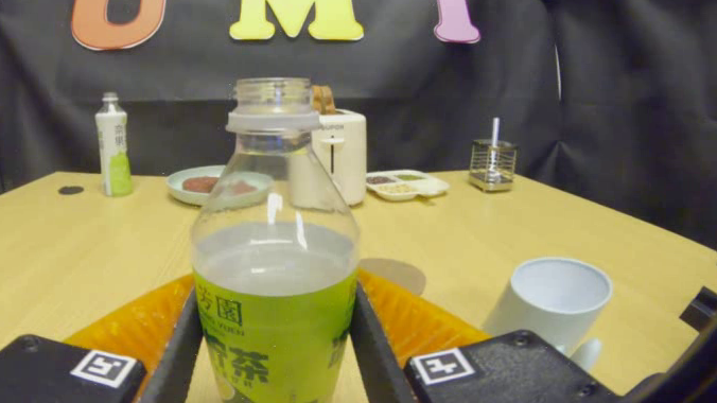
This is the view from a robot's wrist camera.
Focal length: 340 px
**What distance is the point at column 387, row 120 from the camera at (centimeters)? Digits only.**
84

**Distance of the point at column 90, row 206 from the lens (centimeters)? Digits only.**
43

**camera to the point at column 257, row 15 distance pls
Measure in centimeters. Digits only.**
68

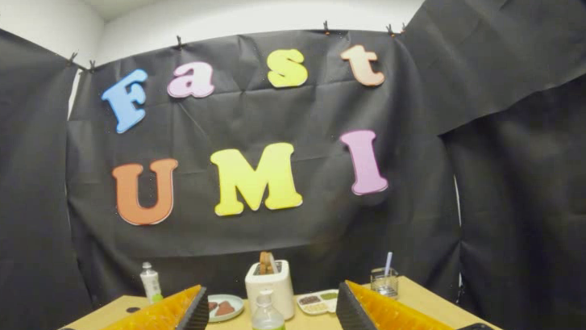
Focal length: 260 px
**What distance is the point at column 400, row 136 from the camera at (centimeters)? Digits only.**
112

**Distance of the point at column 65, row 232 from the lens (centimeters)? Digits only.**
75

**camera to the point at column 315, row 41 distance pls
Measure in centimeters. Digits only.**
125

